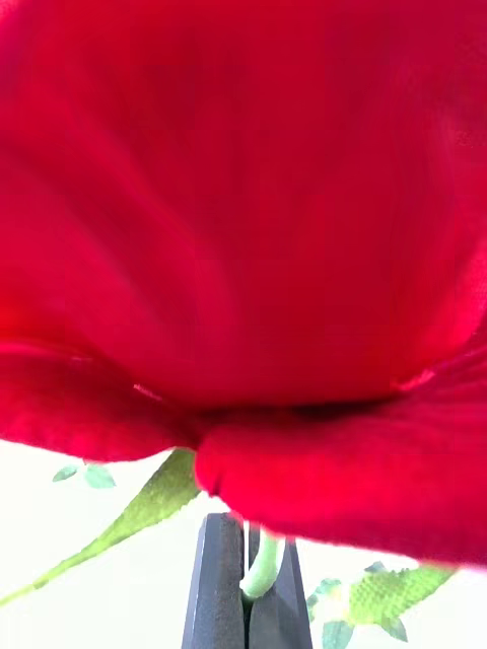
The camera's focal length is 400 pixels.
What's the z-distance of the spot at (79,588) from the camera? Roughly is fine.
0.49 m
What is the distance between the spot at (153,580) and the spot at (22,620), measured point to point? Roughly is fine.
0.16 m
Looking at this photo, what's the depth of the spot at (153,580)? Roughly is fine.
0.49 m
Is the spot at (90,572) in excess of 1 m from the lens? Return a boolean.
false
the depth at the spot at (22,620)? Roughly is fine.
0.47 m
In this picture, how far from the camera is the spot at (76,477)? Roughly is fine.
0.67 m
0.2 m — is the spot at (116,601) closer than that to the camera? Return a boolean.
false
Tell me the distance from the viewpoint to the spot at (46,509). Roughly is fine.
0.62 m
